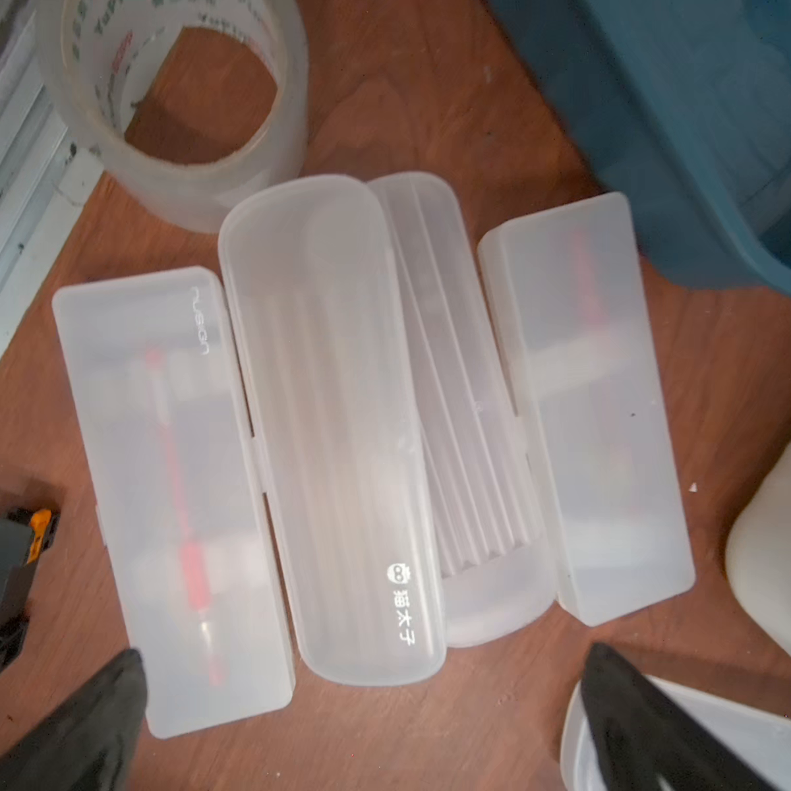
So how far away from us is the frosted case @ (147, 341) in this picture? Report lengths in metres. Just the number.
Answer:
0.200
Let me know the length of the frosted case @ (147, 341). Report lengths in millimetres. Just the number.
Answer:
202
